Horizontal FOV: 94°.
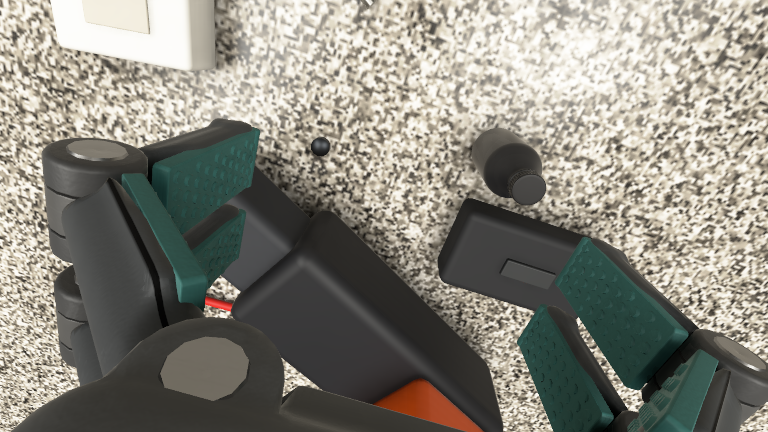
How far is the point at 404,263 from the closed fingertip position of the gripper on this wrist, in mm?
356

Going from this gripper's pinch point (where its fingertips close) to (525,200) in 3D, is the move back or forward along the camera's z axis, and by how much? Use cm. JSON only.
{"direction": "forward", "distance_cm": 16.7}

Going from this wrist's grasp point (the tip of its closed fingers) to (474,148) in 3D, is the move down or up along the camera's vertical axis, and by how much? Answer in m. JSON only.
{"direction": "up", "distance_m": 0.085}

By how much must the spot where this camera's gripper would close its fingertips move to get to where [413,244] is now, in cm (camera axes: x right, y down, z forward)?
(3.2, 2.6, 33.8)

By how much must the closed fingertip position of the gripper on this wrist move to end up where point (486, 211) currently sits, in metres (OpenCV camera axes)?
(0.108, -0.016, 0.270)

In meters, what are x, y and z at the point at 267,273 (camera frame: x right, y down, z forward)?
(-0.117, 0.058, 0.361)

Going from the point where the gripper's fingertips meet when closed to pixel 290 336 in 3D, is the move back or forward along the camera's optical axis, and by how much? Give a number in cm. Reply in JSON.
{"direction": "forward", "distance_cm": 24.6}

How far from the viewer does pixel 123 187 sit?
0.07 m

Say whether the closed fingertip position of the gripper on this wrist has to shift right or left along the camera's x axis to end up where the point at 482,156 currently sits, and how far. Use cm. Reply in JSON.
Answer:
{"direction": "right", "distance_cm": 9.1}

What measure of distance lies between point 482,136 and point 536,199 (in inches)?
4.77

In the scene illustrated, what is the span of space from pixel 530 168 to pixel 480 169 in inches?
2.18

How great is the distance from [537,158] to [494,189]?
0.151ft

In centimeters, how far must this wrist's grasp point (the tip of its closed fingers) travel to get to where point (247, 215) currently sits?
25.4

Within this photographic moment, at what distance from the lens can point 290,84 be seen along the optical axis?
39.5cm

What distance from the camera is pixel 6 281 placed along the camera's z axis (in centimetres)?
54.0

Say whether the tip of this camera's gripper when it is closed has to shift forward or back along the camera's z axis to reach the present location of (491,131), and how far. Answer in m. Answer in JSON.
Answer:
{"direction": "forward", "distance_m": 0.257}

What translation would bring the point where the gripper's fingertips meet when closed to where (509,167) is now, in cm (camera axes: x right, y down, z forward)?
(10.4, -5.4, 18.6)

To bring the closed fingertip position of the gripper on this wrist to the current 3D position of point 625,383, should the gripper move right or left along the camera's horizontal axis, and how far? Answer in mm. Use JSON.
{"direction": "right", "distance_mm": 54}

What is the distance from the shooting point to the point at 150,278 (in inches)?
1.87

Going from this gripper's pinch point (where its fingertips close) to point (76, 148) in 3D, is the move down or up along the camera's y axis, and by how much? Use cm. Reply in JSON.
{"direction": "up", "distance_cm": 2.3}
